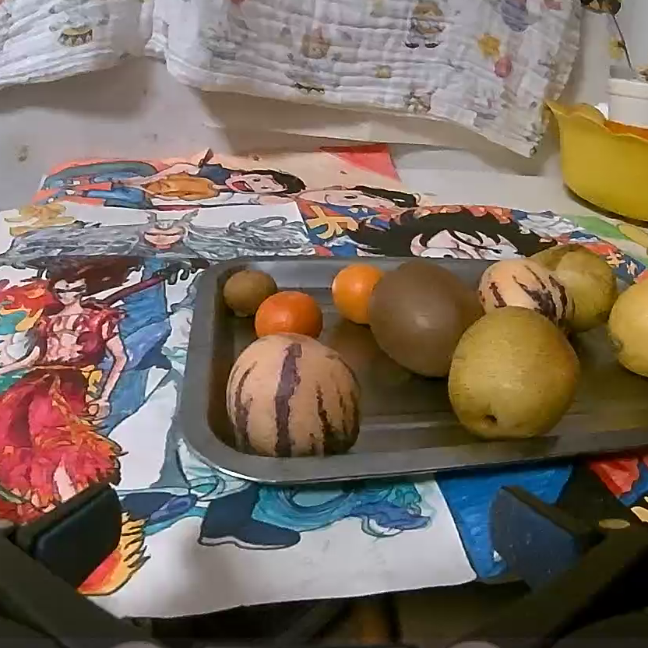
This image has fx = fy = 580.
Question: In the frame, is the yellow bowl at <630, 180> to the right or to the left of the yellow pear?
A. right
B. left
Answer: A. right

Question: Relative to the yellow pear, which way is the striped melon-like fruit at <293, 396> in the photo: right or left?
A. left
B. right
Answer: A. left

Question: If the striped melon-like fruit at <293, 396> were slid to the yellow bowl at <630, 180>, which way would it move in the image, down or up?
A. up
B. down
Answer: A. up

